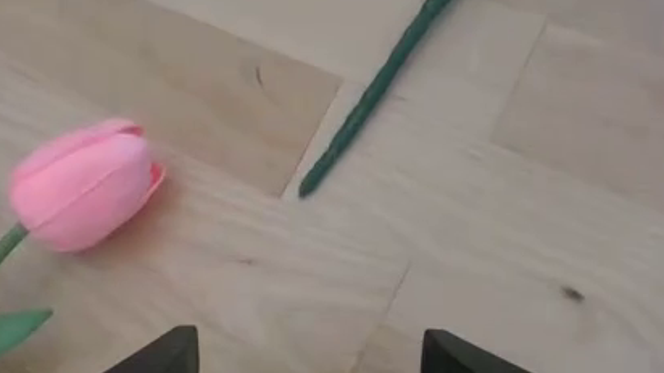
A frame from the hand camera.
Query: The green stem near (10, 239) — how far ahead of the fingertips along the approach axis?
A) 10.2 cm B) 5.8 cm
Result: B
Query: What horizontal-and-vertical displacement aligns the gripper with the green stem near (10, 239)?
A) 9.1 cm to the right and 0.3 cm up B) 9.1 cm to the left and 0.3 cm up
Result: B
